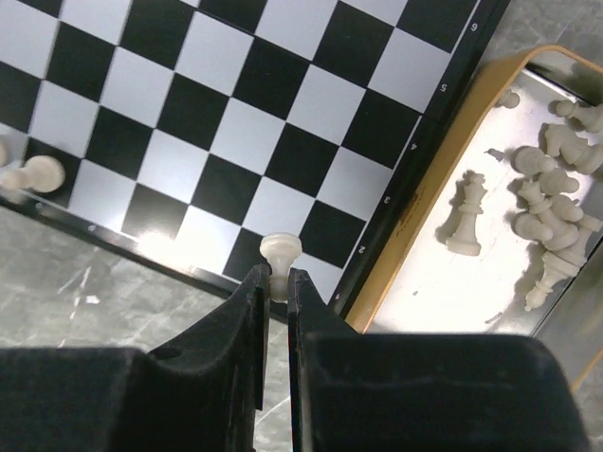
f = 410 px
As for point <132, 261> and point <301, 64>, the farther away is point <132, 261>.
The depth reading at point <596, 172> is 9.2 inches.
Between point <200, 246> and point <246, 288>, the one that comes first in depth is point <246, 288>.
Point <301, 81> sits 8.4 inches from the camera.
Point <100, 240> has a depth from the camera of 9.4 inches.
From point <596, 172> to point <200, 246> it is 9.1 inches.
